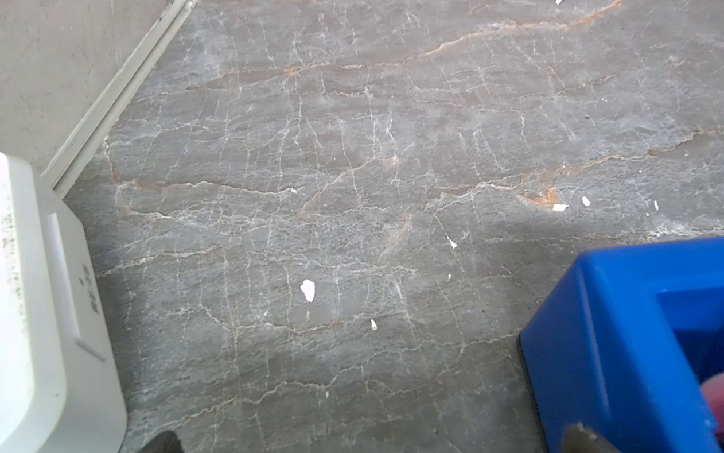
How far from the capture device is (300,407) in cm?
14.9

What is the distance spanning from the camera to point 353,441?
0.462 ft

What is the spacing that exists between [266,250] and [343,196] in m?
0.048

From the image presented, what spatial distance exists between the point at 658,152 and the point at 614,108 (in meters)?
0.037

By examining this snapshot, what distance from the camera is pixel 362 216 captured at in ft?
0.652

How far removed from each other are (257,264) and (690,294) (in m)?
0.163

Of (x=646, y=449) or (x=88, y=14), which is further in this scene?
(x=88, y=14)

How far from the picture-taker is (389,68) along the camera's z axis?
26.7 centimetres

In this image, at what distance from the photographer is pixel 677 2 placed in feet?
0.954

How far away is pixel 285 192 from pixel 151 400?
4.33 inches

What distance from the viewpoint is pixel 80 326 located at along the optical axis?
0.146 m

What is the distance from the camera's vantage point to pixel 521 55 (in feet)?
0.869

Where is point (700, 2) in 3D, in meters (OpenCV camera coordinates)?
(0.255, -0.157, 0.289)

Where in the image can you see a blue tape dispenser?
(689, 361)

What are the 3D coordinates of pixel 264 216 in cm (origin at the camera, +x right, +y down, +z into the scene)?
(-5.1, -0.5, 20.4)

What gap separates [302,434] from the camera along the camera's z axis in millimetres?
143

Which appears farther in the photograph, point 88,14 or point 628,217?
point 88,14

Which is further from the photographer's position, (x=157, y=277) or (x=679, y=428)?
(x=157, y=277)
